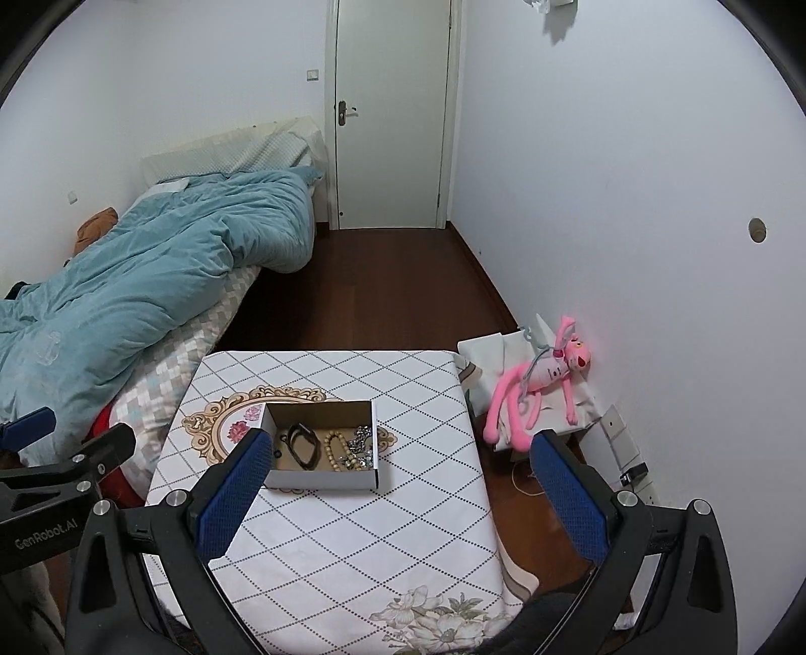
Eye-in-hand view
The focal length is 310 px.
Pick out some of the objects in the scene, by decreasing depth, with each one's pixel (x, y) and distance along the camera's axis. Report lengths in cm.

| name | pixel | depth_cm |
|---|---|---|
| white pillow | [181, 184] | 159.2 |
| pink panther plush toy | [570, 354] | 81.5 |
| white cardboard box | [324, 417] | 48.7 |

